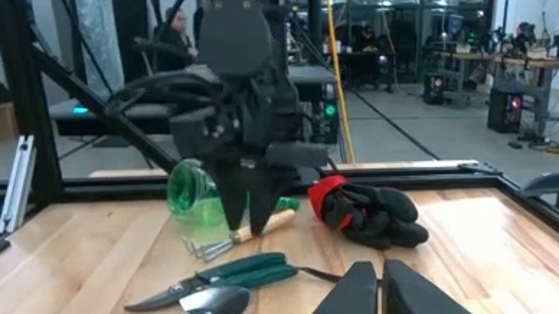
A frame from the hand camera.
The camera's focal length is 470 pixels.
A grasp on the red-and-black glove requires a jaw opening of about 7.3 centimetres.
